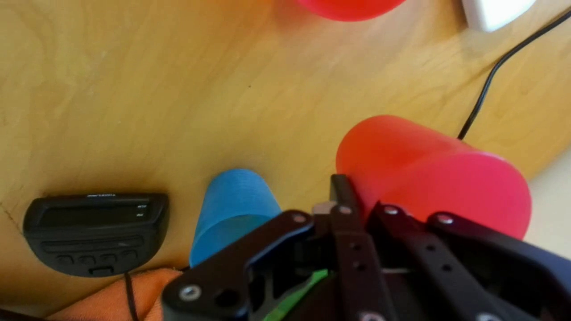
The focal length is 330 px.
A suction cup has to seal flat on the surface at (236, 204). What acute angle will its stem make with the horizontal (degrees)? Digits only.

9

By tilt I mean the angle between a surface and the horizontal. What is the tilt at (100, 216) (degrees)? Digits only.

78

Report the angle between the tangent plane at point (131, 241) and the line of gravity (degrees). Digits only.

83

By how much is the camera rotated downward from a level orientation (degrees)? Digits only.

60

